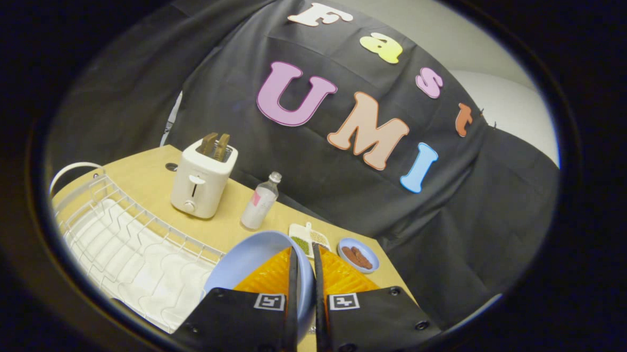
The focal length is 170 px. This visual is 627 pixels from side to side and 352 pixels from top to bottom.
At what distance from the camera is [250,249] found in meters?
0.21

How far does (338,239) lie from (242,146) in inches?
23.89

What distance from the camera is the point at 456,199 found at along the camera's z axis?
853mm

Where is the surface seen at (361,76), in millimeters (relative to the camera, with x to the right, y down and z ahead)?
(229, -539, 673)

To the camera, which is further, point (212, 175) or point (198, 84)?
point (198, 84)

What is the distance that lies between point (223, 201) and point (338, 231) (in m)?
0.48

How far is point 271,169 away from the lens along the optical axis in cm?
76.7

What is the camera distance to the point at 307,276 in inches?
3.74

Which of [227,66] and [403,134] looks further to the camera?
[403,134]

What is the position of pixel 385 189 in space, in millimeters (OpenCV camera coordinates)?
(374, 77, 845)

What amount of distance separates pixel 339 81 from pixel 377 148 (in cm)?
40.4

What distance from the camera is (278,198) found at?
2.675 ft

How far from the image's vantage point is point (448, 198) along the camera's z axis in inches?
34.72

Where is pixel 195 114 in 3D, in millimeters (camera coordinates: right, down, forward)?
(-544, -332, 629)

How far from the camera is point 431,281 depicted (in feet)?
2.19

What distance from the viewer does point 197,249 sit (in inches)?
10.92

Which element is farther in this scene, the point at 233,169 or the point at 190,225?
the point at 233,169

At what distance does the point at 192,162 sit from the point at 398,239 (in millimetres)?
1115

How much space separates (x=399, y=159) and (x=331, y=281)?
859mm

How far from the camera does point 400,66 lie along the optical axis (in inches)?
26.26

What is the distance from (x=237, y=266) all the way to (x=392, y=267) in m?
0.69
